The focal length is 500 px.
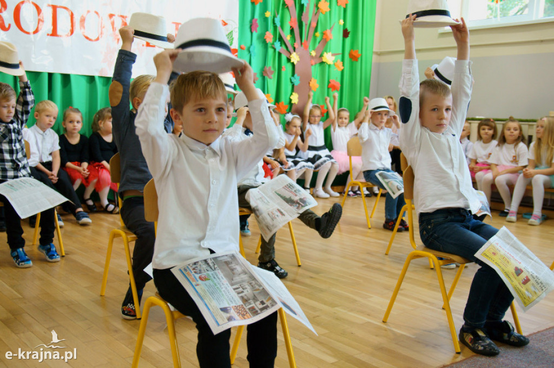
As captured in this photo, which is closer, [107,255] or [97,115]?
[107,255]

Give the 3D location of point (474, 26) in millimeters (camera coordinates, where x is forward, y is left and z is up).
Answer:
(6109, -2415, 1920)

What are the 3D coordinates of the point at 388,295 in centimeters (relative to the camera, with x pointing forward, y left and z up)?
(256, -57, -57)

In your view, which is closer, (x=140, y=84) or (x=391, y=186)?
(x=140, y=84)

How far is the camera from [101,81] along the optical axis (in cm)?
453

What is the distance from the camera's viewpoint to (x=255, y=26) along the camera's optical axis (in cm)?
555

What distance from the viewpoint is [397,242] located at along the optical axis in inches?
149

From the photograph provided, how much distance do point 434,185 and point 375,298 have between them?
28.7 inches

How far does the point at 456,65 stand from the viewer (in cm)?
221

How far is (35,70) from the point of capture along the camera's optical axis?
4.11 metres

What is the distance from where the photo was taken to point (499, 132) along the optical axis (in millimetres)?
5625

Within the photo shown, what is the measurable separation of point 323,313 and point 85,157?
9.54ft

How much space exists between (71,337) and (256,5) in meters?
4.46

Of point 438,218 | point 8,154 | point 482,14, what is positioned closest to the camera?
point 438,218

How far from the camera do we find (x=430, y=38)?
6.46m

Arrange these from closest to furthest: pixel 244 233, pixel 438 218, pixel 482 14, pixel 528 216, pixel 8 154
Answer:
pixel 438 218 < pixel 8 154 < pixel 244 233 < pixel 528 216 < pixel 482 14

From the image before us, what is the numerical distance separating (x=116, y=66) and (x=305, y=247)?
6.32ft

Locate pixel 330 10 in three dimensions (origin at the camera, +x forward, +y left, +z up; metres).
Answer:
(6.30, -0.67, 2.19)

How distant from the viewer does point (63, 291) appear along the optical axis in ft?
8.11

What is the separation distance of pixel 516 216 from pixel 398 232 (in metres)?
1.55

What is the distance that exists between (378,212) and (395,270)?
6.53 feet

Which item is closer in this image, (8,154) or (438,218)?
(438,218)

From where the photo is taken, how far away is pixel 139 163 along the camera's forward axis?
224cm
